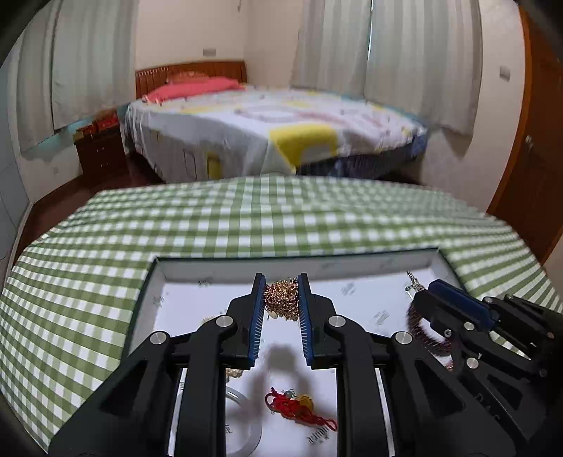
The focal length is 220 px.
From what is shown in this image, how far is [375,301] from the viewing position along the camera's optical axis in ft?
0.650

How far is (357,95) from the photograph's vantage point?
4.638 ft

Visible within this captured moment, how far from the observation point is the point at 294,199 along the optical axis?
358 mm

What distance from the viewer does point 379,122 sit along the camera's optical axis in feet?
3.018

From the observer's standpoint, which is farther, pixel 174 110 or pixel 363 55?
pixel 363 55

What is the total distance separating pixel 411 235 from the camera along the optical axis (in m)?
0.283

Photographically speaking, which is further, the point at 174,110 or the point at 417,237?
the point at 174,110

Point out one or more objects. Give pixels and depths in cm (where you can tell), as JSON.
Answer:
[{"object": "bed", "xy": [282, 126], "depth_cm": 46.8}, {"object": "bunched gold chain", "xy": [282, 299]}, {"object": "green checked tablecloth", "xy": [246, 217], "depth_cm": 28.9}, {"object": "wooden nightstand", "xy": [98, 151]}, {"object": "white tray", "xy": [246, 269], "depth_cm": 20.2}, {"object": "red cord charm", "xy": [295, 407]}]

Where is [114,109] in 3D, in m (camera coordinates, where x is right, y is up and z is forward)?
(-1.463, 1.022, 1.251)

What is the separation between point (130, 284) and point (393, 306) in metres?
0.287

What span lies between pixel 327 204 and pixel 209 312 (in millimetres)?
237

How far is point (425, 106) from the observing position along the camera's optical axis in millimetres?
1061

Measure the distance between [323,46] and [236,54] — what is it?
4.288ft

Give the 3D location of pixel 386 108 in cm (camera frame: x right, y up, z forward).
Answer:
(75.8, 85.5, 126.6)

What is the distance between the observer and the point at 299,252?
10.08 inches

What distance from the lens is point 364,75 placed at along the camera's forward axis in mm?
1311

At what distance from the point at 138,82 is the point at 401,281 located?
7.930 feet

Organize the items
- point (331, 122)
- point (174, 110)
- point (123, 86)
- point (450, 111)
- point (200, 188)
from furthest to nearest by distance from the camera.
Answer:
point (123, 86) → point (450, 111) → point (174, 110) → point (331, 122) → point (200, 188)
